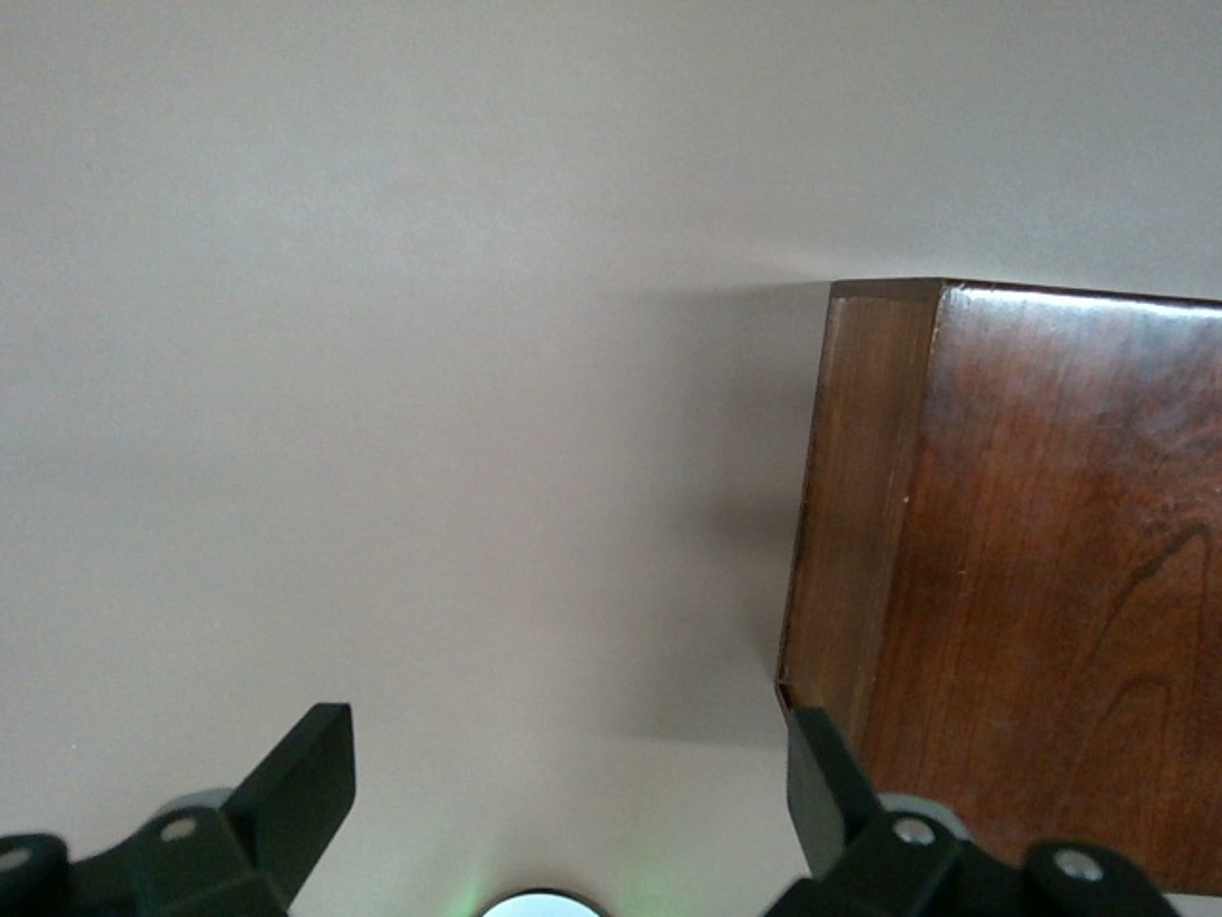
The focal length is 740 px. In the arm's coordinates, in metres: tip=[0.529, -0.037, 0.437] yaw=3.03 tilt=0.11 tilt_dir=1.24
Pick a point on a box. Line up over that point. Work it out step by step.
Box: at (1030, 574)
Spot straight below the gripper: (617, 437)
Error right in the picture ~ 0.226 m
Error up in the picture ~ -0.044 m
Picture right, in the arm's axes = (cos(yaw), sin(yaw)) = (cos(3.03), sin(3.03)) = (-0.994, 0.111)
Picture up, in the arm's axes = (-sin(yaw), cos(yaw)) = (-0.111, -0.994)
Move = error right * picture right + error up * picture up = 0.226 * (-0.994, 0.111) + (-0.044) * (-0.111, -0.994) = (-0.220, 0.069) m
New position = tip + move = (0.529, -0.037) + (-0.220, 0.069) = (0.309, 0.032) m
Length of the move = sqrt((-0.220)**2 + 0.069**2) = 0.231 m
Lined up already (within 0.02 m)? 0.231 >= 0.02, so no
